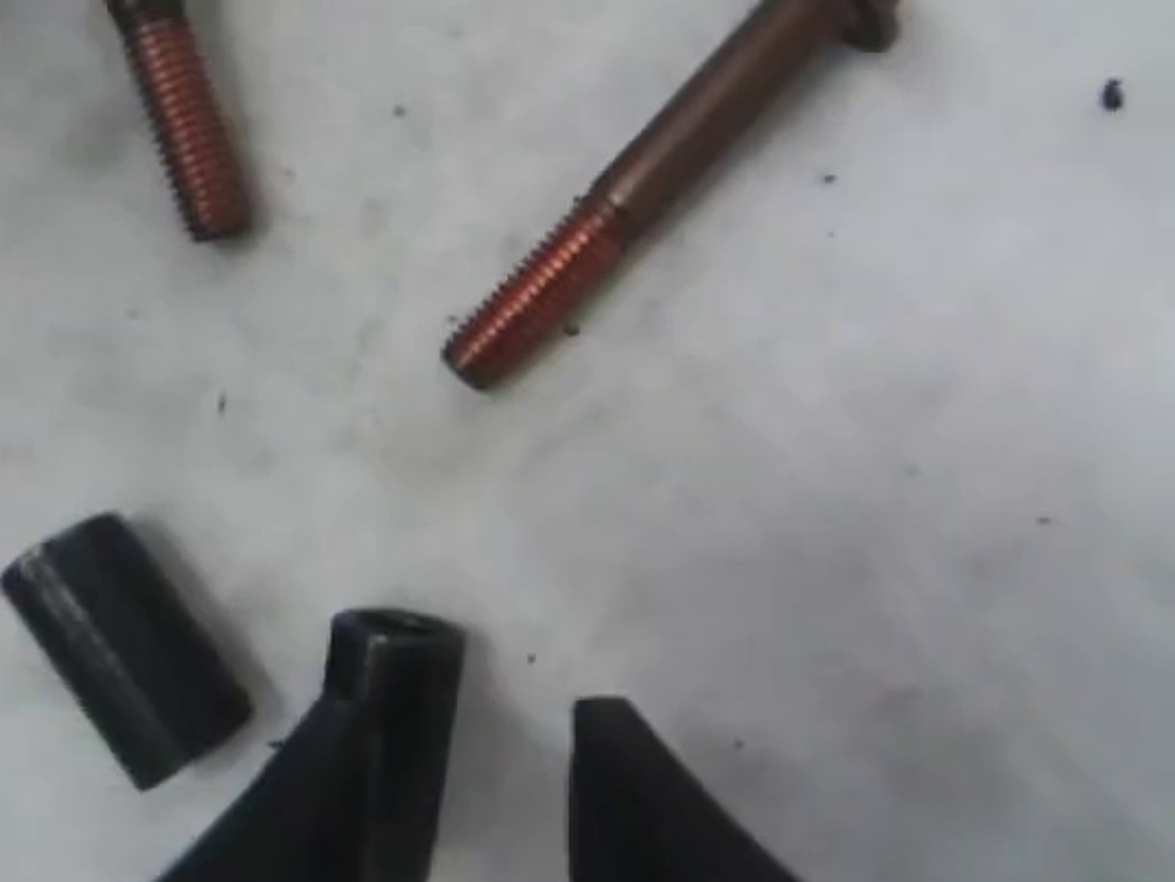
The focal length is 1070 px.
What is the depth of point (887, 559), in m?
0.143
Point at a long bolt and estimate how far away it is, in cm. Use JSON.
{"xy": [653, 184], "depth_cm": 13.5}
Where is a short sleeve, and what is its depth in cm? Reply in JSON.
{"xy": [401, 710], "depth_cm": 13.6}
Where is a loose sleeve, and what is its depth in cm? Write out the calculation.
Position in the image: (123, 646)
Edge pixels: (54, 537), (202, 754)
Apparent size = √((202 - 54)² + (754 - 537)²) = 263 px
Physical size ≈ 3.4 cm
Distance = focal length · physical size / apparent size = 1070 · 3.4 / 263 = 13.8 cm
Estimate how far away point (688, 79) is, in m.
0.142
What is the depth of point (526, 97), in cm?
14.4
